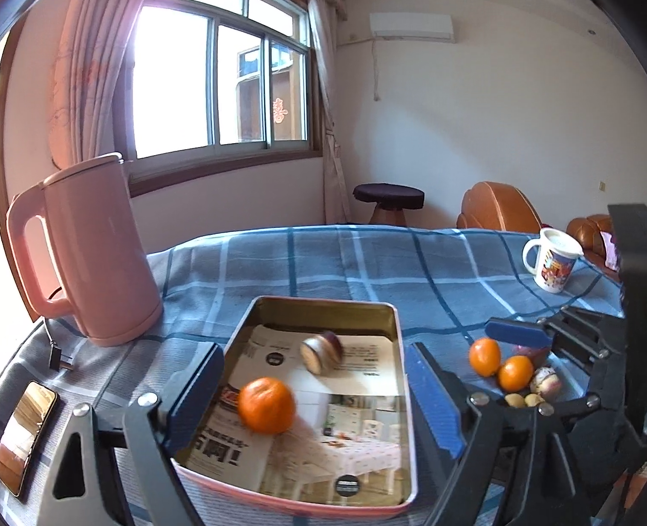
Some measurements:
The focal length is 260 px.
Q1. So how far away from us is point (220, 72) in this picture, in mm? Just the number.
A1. 1155

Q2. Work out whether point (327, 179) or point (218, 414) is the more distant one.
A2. point (327, 179)

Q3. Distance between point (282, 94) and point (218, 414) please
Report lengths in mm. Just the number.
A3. 2206

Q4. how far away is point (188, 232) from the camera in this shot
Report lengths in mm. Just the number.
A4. 1147

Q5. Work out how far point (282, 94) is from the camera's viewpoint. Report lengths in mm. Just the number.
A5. 1782

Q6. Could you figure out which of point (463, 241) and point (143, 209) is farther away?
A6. point (143, 209)

